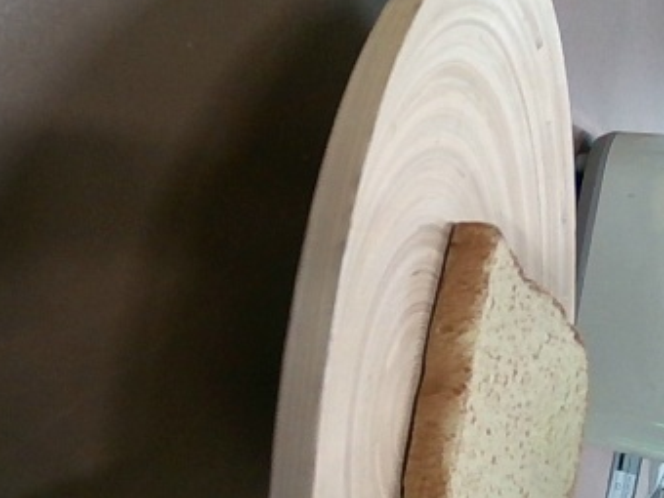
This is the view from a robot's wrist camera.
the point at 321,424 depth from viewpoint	122 mm
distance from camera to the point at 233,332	213 mm
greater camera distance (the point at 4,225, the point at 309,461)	the point at 4,225
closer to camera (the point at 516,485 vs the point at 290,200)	the point at 290,200
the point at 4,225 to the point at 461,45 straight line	141 mm
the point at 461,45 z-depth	228 mm
